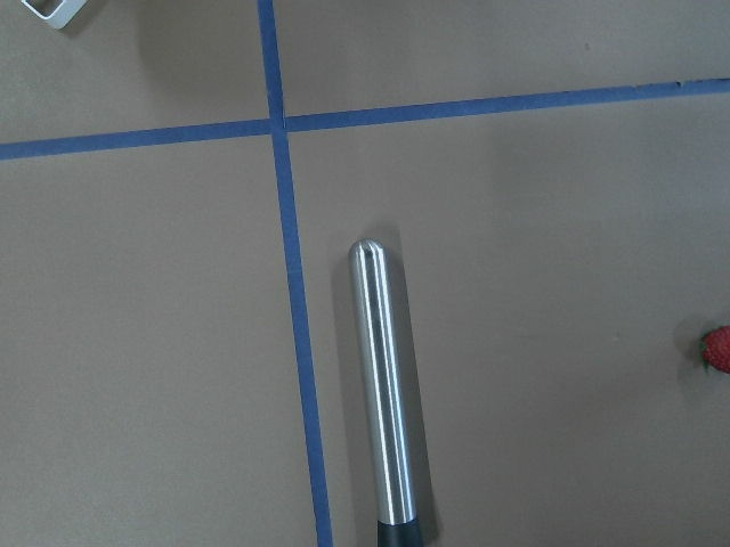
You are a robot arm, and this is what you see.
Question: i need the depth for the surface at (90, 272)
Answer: 32.9 cm

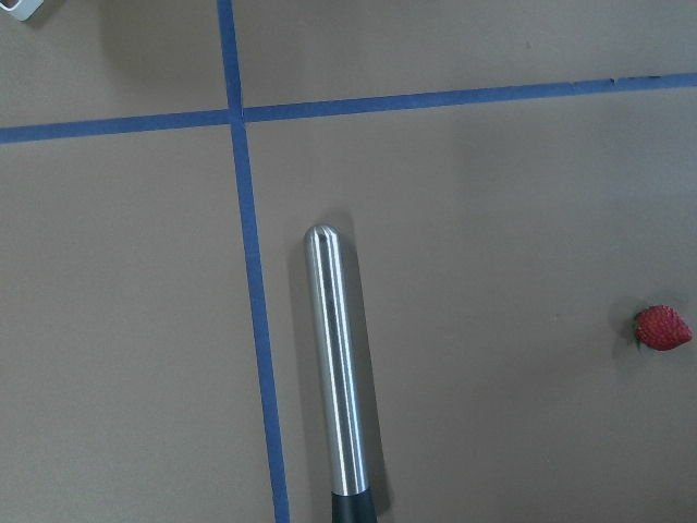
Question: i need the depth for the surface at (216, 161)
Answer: 33.3 cm

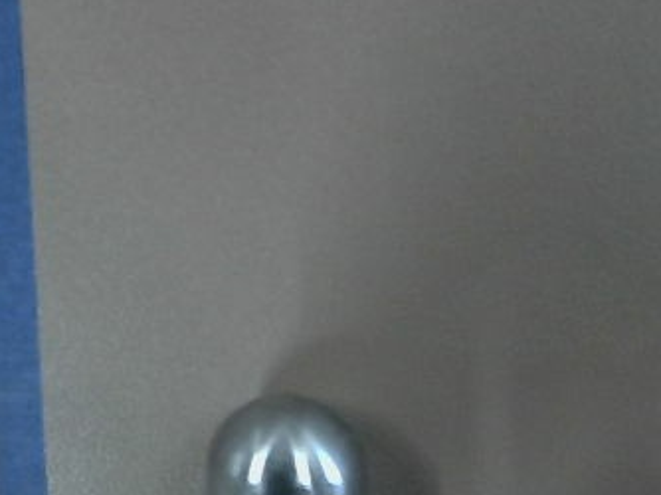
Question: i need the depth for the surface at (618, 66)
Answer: 13.7 cm

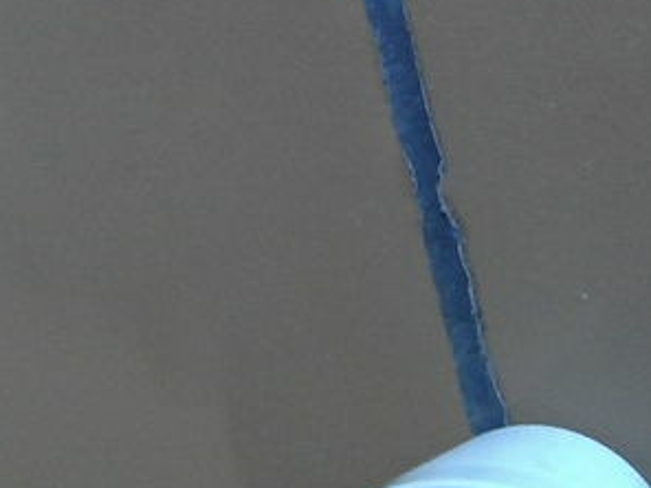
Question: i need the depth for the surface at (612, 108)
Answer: 23.4 cm

